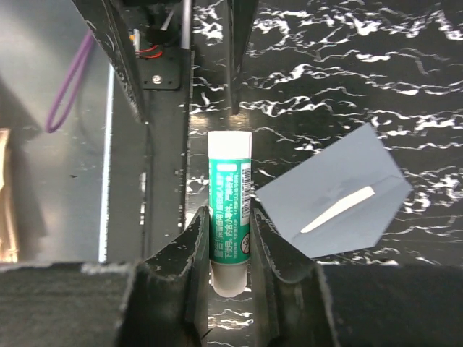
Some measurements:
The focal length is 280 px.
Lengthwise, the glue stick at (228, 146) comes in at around 0.077 m.
